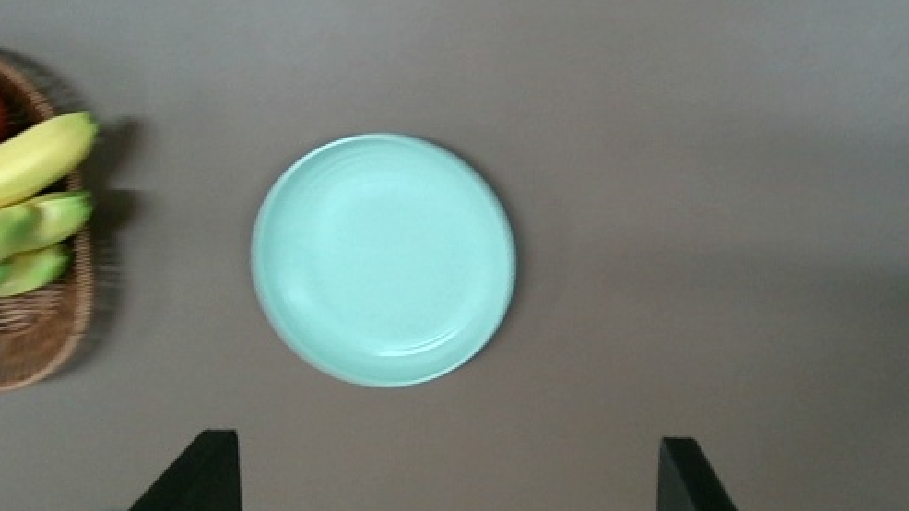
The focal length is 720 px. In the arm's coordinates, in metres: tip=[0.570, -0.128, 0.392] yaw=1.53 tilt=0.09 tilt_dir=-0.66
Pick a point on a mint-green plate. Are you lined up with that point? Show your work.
Mint-green plate: at (384, 261)
Spot straight below the gripper: (508, 203)
Error right in the image ≈ -0.098 m
Error up in the image ≈ -0.044 m
Image right, in the arm's axes = (cos(yaw), sin(yaw)) = (cos(1.53), sin(1.53)) = (0.041, 0.999)
Image up, in the arm's axes = (-sin(yaw), cos(yaw)) = (-0.999, 0.041)
Move = error right * image right + error up * image up = -0.098 * (0.041, 0.999) + (-0.044) * (-0.999, 0.041) = (0.040, -0.100) m
Target = tip + move = (0.570, -0.128) + (0.040, -0.100) = (0.610, -0.228) m
Distance to move = sqrt(0.040^2 + (-0.100)^2) = 0.108 m
Lined up (within 0.02 m)? 0.108 >= 0.02, so no
